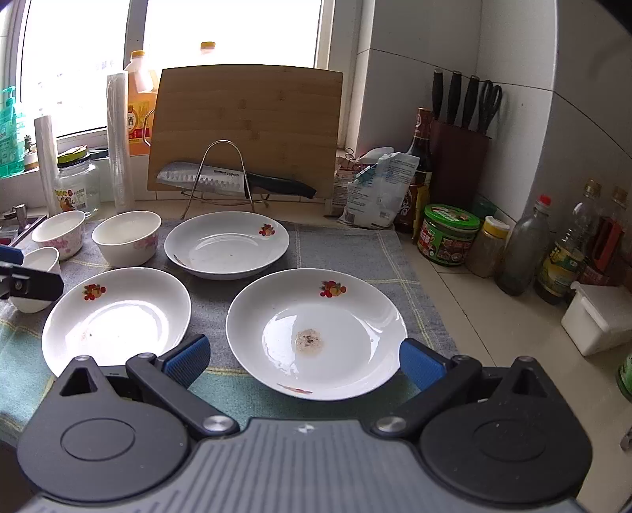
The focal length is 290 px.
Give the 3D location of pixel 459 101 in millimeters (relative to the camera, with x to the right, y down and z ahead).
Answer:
(316, -350, 476)

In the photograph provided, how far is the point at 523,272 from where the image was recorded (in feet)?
1.289

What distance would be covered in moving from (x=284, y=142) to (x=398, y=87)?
27.5cm

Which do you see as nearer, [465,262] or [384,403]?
[384,403]

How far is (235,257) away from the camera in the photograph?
16.47 inches

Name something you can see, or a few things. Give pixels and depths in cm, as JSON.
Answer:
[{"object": "stained plate", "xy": [316, 332], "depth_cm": 31.2}]

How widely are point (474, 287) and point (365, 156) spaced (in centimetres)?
32.7

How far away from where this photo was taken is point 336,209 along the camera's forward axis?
1.893ft

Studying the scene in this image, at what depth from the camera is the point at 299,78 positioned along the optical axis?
0.458m

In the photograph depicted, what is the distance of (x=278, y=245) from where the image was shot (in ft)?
1.407

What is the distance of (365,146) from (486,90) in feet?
0.938

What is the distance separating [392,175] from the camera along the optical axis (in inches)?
19.57

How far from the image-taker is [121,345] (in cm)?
25.9

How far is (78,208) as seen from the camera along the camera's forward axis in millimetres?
475

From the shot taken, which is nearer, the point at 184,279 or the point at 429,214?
the point at 184,279

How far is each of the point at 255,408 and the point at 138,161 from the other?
57.0cm

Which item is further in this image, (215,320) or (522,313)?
(522,313)

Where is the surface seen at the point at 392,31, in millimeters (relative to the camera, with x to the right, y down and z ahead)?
(174, -487, 431)
